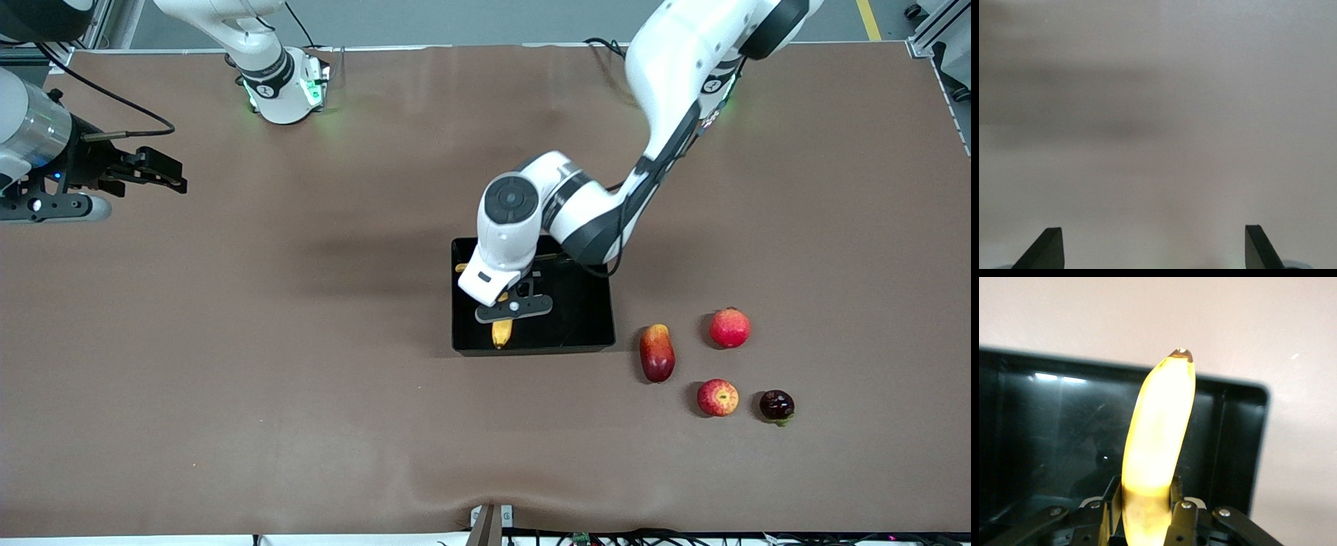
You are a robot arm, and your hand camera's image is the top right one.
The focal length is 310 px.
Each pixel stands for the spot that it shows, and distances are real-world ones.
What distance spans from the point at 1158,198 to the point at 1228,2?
0.399 metres

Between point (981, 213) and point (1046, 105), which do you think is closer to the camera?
point (1046, 105)

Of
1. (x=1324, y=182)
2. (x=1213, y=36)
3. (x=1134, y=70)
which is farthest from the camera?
(x=1324, y=182)

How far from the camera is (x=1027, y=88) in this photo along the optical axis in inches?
23.34

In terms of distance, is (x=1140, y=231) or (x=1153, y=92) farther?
(x=1140, y=231)

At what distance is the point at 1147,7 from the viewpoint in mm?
519

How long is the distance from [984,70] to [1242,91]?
0.482m

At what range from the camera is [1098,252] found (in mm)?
709

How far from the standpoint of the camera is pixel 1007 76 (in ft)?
1.929

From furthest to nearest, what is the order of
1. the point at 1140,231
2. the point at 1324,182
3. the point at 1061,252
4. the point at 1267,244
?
the point at 1140,231 → the point at 1324,182 → the point at 1061,252 → the point at 1267,244

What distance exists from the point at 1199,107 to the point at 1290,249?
1.215 ft

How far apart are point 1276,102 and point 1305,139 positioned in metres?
0.094

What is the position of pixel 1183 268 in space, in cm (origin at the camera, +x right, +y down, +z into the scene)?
(5.7, 29.9, 70.2)

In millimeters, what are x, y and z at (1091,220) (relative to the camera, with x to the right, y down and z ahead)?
(-142, 184, 681)

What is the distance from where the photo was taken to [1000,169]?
66.0cm

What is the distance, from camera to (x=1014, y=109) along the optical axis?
2.001 feet

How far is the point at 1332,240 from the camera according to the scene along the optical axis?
2.096 feet

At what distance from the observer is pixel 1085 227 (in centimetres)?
68.9

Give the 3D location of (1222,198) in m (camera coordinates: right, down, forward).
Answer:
(0.132, 0.131, 0.632)

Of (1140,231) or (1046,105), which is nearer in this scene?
(1046,105)

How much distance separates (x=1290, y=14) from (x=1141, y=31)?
25.5 cm

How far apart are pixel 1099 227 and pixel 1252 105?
41.2 centimetres

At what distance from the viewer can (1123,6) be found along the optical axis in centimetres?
52.3
